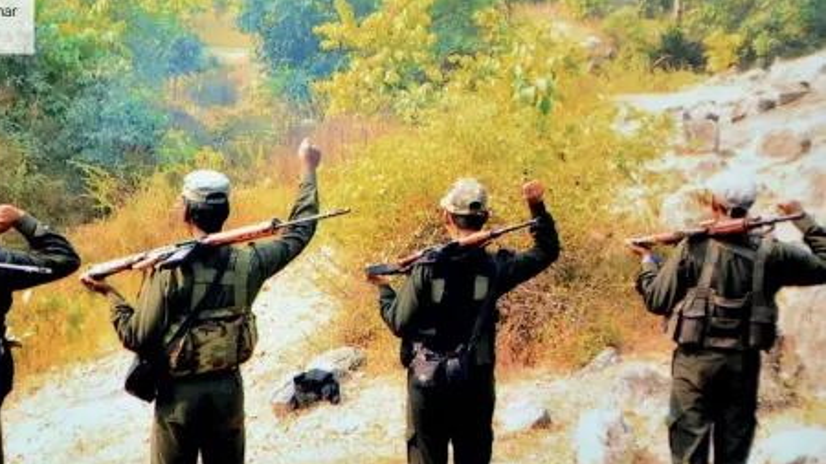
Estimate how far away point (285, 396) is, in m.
6.09
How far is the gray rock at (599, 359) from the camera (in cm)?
597.5
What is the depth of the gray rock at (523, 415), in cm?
537.5
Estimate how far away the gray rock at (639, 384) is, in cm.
550.0
